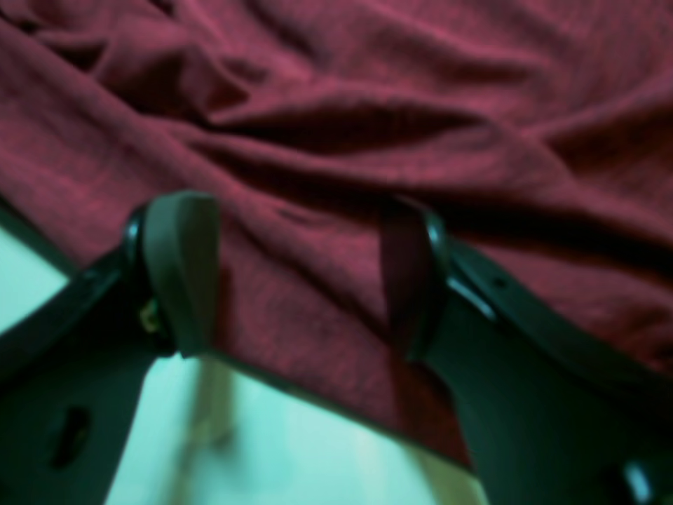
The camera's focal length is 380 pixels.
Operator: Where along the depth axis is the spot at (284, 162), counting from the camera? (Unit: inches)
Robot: 4.7 inches
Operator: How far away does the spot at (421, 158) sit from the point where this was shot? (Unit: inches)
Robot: 4.9 inches
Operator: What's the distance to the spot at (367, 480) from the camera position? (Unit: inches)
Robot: 4.9 inches
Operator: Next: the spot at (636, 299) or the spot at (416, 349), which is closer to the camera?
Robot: The spot at (416, 349)
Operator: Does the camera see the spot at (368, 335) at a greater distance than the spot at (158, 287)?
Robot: Yes
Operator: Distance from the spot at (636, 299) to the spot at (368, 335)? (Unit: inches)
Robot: 3.2 inches
